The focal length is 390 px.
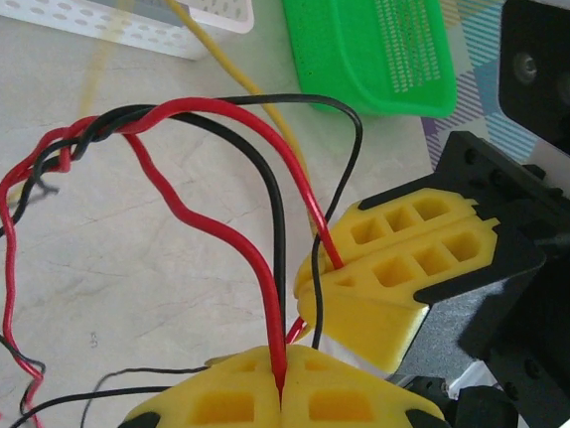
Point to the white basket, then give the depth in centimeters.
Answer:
(164, 26), 31.2 centimeters

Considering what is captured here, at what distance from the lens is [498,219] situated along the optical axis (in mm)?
125

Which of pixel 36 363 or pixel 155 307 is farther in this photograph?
pixel 155 307

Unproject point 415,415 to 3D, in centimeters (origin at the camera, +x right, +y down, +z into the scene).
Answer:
(2.1, 3.2, 6.1)

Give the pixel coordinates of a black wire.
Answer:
(280,249)

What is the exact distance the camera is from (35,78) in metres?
0.291

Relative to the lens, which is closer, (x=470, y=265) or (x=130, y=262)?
(x=470, y=265)

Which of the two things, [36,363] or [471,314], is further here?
[36,363]

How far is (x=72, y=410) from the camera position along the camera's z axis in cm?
26.9

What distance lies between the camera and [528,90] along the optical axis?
0.407 feet

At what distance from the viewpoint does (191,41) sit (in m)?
0.346

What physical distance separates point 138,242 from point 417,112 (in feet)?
1.183

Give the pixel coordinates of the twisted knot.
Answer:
[84, 140]

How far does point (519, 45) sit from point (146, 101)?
30.7cm

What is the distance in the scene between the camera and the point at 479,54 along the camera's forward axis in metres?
0.691

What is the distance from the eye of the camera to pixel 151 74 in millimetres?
357

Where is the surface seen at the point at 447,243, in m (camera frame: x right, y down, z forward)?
(0.051, 0.009, 0.123)

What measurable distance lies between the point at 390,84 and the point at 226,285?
1.399 ft

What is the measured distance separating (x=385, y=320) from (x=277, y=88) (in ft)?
1.304

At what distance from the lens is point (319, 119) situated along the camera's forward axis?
50.6 cm
